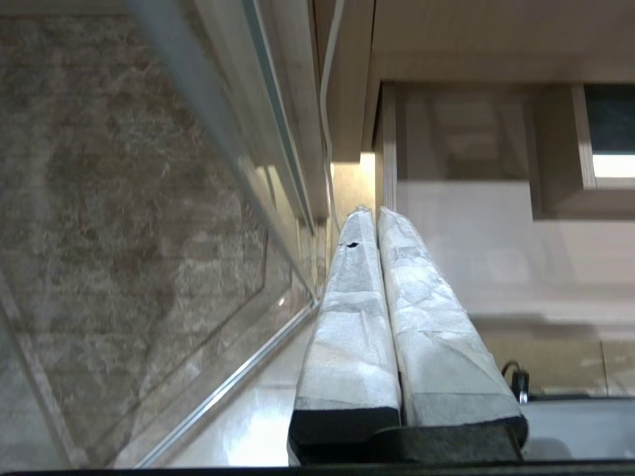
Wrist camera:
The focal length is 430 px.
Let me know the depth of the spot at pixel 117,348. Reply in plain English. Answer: From the lens, the spot at pixel 117,348 is about 81.1 centimetres away.
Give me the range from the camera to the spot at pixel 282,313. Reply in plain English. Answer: In this image, the depth of the spot at pixel 282,313 is roughly 81.2 centimetres.
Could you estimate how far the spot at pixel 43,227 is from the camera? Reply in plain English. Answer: The spot at pixel 43,227 sits 88.3 centimetres from the camera.
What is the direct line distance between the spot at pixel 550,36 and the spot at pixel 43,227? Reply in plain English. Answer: The 3D distance between the spot at pixel 550,36 and the spot at pixel 43,227 comes to 92.7 centimetres.
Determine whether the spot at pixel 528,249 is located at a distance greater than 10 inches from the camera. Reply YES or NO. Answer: YES
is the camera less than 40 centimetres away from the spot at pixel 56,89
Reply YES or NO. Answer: NO
